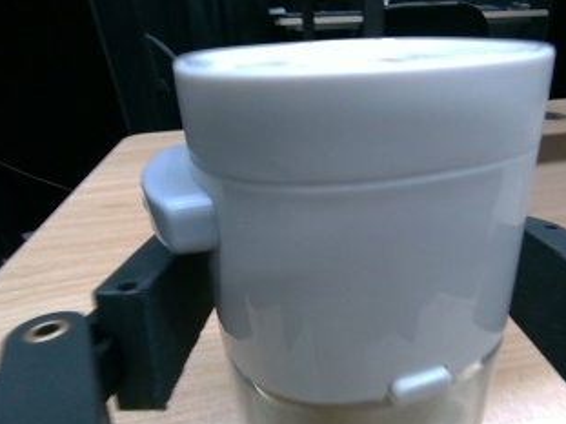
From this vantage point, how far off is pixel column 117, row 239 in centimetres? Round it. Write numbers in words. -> thirty-two centimetres
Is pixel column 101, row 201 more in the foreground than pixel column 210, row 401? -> no
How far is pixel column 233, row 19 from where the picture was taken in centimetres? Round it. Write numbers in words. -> one hundred eighty-nine centimetres
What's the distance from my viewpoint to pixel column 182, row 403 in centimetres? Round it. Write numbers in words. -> eighteen centimetres
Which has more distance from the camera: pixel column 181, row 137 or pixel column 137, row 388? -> pixel column 181, row 137
